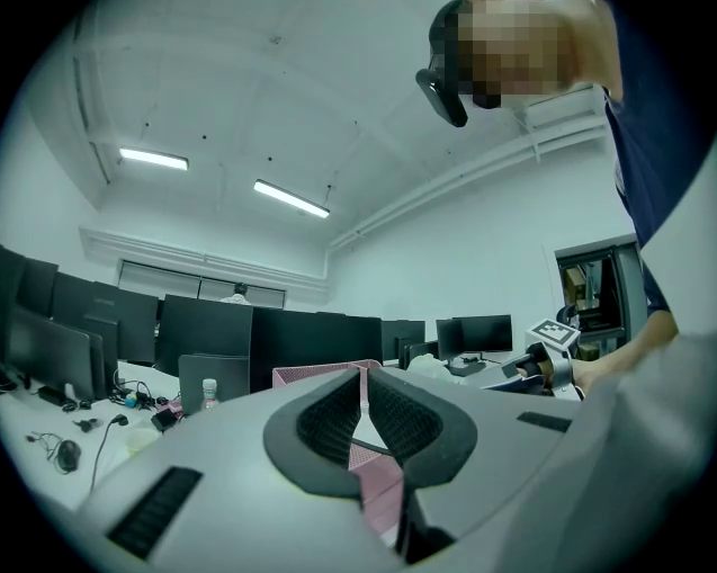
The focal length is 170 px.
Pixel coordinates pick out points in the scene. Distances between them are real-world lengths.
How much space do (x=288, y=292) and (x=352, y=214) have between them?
1.95 metres

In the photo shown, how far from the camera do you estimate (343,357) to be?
22.71 inches

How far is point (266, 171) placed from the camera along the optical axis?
201.9cm

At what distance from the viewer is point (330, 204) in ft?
9.09

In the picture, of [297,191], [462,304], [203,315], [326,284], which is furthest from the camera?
[326,284]

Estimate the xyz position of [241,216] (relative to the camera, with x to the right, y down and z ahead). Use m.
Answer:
(-2.068, -1.238, 2.543)

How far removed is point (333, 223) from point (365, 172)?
129.9 centimetres

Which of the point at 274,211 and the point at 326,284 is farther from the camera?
the point at 326,284

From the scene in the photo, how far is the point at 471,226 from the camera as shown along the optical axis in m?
1.74

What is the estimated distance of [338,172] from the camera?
216.9 cm

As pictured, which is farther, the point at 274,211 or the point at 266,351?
the point at 274,211

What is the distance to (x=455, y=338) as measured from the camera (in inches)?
47.44

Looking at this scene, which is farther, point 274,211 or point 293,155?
point 274,211

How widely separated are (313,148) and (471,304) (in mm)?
2651

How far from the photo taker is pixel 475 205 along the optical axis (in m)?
1.70

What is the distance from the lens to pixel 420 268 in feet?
7.20

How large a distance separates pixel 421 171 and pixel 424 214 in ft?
1.96

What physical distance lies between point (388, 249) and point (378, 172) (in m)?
1.16

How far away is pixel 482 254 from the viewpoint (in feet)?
5.30

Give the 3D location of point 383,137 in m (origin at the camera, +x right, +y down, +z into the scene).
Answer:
(0.278, -1.686, 1.555)

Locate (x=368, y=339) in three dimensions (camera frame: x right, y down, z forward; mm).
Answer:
(41, 214, 668)

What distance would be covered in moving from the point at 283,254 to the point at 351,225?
1.47m

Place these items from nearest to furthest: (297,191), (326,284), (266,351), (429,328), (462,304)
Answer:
(266,351)
(462,304)
(429,328)
(297,191)
(326,284)
